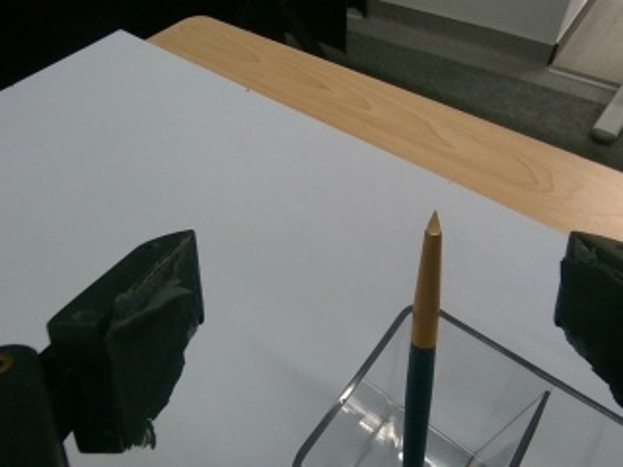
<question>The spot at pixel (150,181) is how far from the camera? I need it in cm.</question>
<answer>About 31.8 cm</answer>
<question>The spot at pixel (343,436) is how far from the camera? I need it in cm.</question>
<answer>About 12.3 cm</answer>
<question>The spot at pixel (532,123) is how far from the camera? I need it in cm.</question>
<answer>About 126.9 cm</answer>
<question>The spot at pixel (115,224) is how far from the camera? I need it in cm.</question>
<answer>About 29.5 cm</answer>
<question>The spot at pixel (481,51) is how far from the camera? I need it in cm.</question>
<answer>About 151.9 cm</answer>
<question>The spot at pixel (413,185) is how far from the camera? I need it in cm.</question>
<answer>About 29.0 cm</answer>
